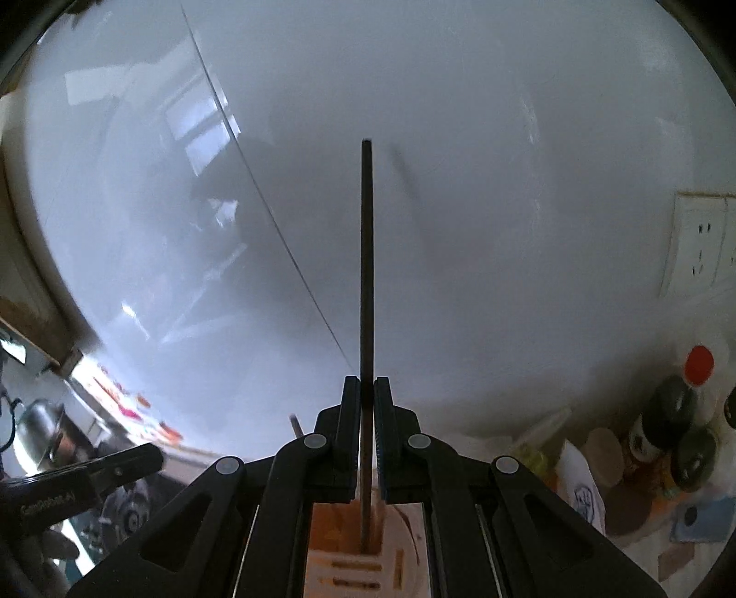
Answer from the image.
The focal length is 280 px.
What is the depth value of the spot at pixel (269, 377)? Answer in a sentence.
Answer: The camera is 245mm from the spot at pixel (269, 377).
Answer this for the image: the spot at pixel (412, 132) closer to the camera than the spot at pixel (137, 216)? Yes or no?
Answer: yes
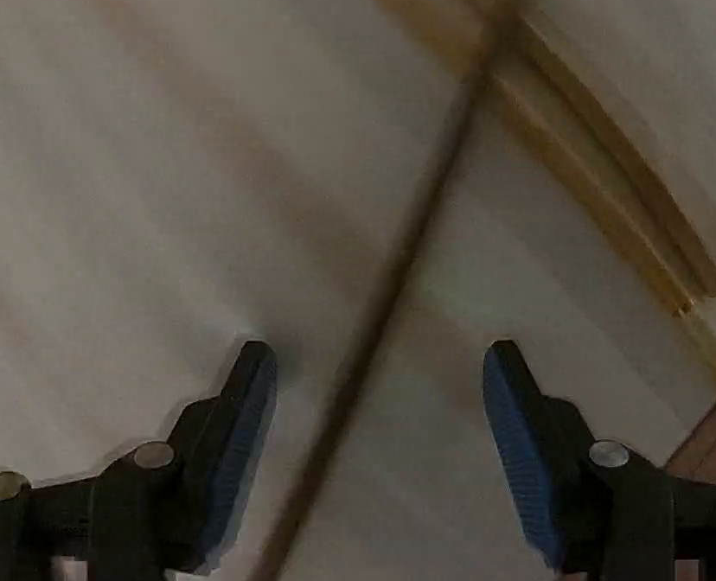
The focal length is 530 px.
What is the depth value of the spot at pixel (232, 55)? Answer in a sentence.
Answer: The camera is 124mm from the spot at pixel (232, 55).
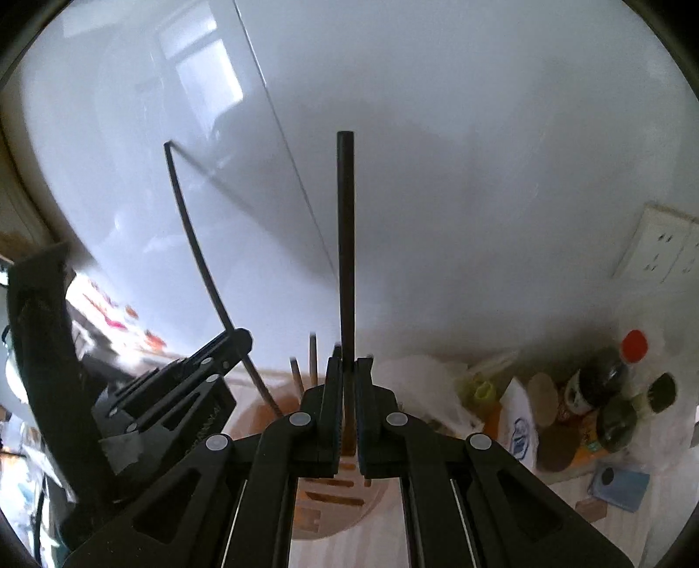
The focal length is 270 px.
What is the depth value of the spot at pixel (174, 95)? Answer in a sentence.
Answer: The camera is 116mm from the spot at pixel (174, 95).
